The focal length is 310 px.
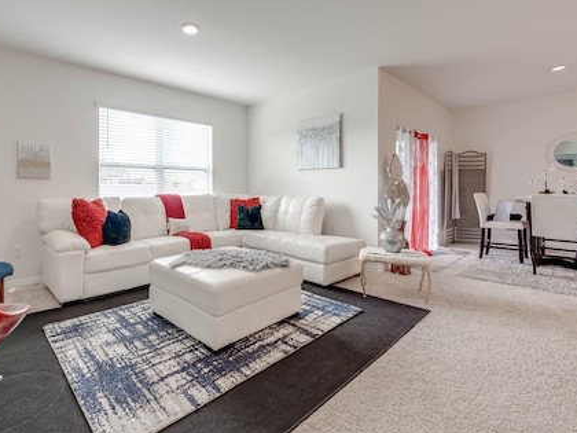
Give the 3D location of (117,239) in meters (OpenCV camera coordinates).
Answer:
(-1.80, 0.24, 3.07)

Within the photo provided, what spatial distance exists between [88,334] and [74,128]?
2.49 metres

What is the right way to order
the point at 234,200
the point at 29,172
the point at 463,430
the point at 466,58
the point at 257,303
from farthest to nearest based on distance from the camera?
the point at 234,200
the point at 466,58
the point at 29,172
the point at 257,303
the point at 463,430

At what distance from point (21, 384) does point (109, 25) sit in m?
2.76

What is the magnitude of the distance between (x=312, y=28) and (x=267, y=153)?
2.51 m

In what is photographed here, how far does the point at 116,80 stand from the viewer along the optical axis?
11.9 feet

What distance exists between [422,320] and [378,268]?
145 centimetres

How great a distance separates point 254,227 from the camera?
14.4 ft

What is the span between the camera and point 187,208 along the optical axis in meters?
4.13

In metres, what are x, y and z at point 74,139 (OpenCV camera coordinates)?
(-2.55, -0.92, 3.34)

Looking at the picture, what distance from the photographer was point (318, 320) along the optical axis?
262 centimetres

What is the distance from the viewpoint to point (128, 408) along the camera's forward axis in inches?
59.7

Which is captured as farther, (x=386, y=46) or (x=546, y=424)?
(x=386, y=46)

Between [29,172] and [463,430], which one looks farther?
[29,172]

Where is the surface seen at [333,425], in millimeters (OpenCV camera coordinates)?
(180, 941, 1562)

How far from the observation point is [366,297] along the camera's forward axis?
323 cm

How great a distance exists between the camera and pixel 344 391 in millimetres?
1810

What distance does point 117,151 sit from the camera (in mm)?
3765

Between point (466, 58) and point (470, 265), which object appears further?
point (470, 265)

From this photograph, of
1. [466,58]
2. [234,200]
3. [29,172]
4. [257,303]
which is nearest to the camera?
[257,303]

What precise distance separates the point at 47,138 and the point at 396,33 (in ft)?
12.5

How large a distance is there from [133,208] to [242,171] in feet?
7.47

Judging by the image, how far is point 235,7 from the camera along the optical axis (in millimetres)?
2356
